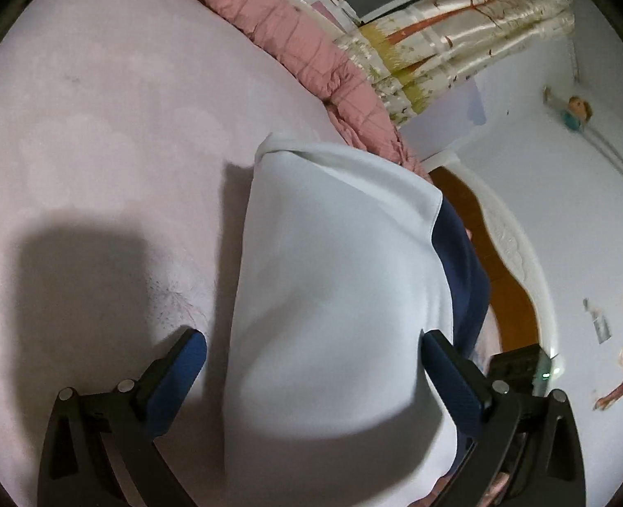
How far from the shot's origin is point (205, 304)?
0.124 metres

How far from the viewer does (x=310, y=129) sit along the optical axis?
49.0cm

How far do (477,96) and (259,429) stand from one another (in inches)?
68.97

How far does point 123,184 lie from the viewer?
106mm

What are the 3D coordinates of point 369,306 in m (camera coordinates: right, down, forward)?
(0.025, 0.023, 0.105)

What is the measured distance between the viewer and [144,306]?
9.5cm

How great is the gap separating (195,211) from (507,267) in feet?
4.348

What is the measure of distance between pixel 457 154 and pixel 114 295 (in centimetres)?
181.3

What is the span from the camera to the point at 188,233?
13.5 cm

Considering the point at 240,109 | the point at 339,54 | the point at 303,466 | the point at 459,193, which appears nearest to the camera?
the point at 303,466

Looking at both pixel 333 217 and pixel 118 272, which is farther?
pixel 333 217

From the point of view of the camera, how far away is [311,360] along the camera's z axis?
96 millimetres

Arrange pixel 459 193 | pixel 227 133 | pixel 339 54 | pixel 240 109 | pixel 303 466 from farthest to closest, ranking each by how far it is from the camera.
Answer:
pixel 459 193
pixel 339 54
pixel 240 109
pixel 227 133
pixel 303 466

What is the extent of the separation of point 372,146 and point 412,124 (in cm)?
72.2

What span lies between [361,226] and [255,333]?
0.073 meters

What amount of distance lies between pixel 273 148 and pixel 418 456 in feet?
0.634

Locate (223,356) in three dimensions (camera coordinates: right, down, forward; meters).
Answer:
(-0.046, 0.054, 0.119)

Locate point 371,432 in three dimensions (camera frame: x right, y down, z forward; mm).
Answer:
(24, 71, 80)

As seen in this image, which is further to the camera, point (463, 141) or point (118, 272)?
point (463, 141)

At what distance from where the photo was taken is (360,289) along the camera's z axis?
0.356 ft

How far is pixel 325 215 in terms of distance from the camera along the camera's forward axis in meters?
0.128

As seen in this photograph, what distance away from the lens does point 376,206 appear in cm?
14.1
